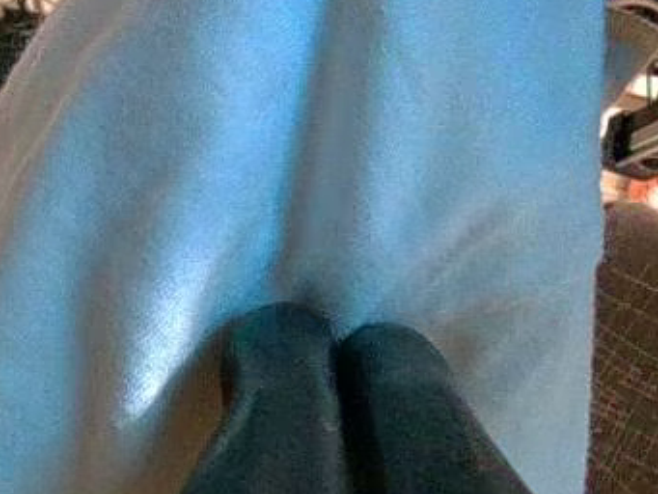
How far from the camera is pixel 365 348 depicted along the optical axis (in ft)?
0.302

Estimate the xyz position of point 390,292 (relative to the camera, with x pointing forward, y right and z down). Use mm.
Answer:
(98, 8, 6)

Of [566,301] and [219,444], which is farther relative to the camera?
[566,301]

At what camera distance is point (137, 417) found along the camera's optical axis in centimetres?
8.7

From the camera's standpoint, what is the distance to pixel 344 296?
96 mm

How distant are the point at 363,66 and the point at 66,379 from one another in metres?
0.050

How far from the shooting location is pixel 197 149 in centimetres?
8.8

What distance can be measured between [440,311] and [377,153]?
0.078 feet

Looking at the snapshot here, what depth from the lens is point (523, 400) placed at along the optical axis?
110mm

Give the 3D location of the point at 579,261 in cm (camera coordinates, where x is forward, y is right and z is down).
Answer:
(10.8, 3.4, 0.2)

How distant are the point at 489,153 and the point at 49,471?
65mm

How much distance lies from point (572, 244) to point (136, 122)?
0.059 m

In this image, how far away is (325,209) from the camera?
0.095m

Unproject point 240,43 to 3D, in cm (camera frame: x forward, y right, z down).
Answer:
(8.8, -1.0, -2.3)

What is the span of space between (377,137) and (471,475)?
0.042m

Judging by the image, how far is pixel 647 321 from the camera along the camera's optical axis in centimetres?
55.6

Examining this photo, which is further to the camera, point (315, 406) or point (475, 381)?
point (475, 381)

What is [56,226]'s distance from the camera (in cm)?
8.9

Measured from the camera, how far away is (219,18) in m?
0.087

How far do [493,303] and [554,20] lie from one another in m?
0.036
